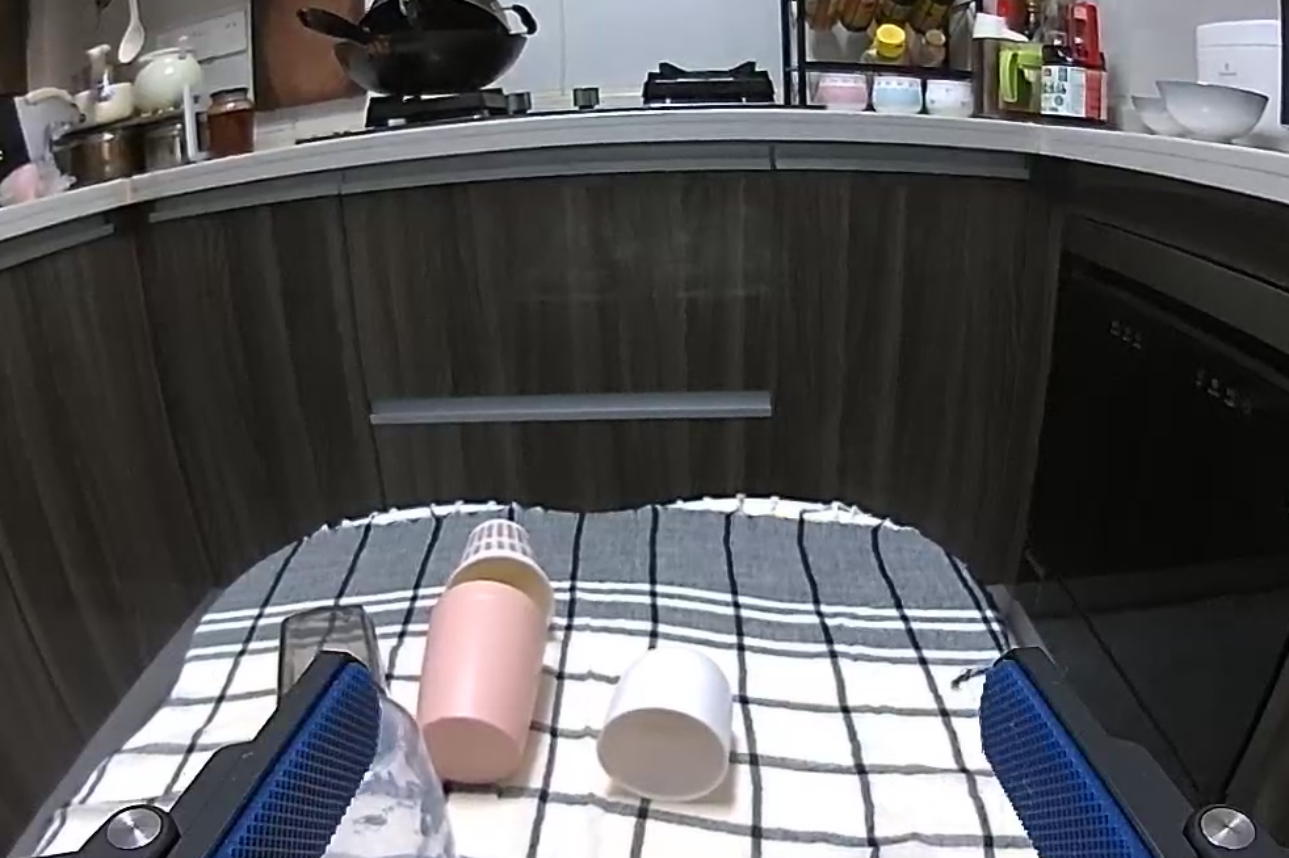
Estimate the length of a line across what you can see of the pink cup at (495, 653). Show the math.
Physical size ≈ 6.9 cm
Endpoints: (425, 643), (544, 660)
Size in the image = √((544 - 425)² + (660 - 643)²) = 120 px
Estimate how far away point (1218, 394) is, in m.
0.656
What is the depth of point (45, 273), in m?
0.830
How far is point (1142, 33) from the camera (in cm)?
97.0
